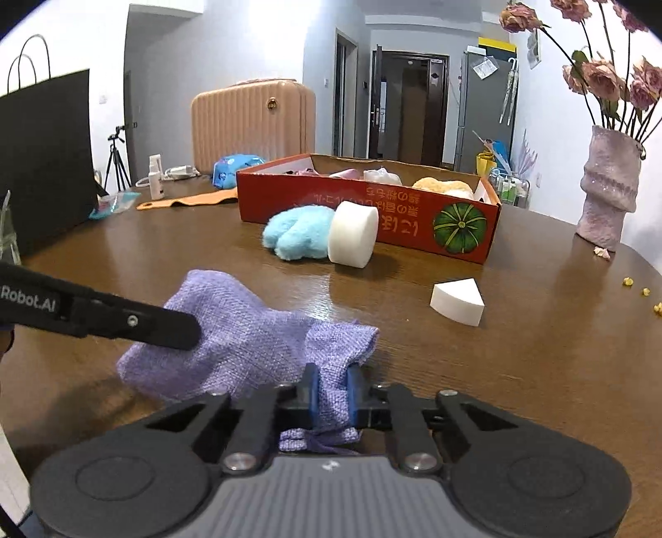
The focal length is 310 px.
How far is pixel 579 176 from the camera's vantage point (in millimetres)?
903

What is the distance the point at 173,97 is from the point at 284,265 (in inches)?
155.29

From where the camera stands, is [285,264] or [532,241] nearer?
[285,264]

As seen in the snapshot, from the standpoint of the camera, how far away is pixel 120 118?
1.982 m

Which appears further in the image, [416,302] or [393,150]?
[393,150]

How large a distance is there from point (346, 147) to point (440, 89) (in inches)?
69.89

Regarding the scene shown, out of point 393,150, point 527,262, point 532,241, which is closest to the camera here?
point 527,262

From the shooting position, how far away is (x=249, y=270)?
0.948 ft

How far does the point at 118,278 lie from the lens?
275 mm

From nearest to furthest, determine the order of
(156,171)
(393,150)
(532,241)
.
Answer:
(532,241)
(156,171)
(393,150)

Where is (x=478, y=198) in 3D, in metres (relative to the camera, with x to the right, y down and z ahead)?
(0.229, -0.157, 0.425)

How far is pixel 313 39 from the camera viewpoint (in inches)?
88.79

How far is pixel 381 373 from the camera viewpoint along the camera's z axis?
0.183m

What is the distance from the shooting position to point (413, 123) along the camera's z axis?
4.030 m

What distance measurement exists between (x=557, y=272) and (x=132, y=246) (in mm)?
557

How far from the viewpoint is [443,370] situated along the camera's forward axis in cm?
18.5

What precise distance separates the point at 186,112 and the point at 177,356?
3.862 m

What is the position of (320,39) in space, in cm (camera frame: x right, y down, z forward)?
(-11.6, -270.7, 236.6)

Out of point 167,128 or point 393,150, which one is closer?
point 167,128

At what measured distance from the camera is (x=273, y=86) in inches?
21.26

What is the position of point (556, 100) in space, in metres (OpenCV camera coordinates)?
(1.238, -1.093, 1.079)

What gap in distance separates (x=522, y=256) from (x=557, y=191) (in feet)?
4.251

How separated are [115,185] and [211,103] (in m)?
2.304
